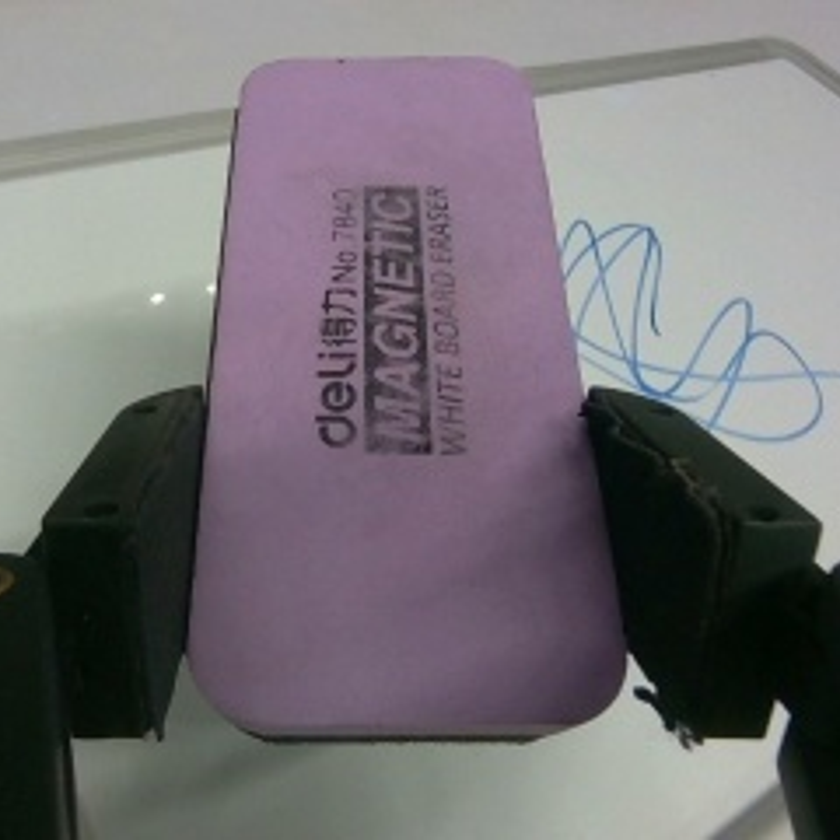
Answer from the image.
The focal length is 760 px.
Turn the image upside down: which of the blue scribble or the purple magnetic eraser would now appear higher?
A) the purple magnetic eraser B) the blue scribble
A) the purple magnetic eraser
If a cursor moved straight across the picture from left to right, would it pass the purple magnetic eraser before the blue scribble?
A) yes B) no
A) yes
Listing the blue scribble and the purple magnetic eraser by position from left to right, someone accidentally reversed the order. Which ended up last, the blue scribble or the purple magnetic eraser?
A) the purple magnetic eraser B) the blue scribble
A) the purple magnetic eraser
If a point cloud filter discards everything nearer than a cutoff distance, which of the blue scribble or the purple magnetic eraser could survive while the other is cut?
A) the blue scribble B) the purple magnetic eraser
A) the blue scribble
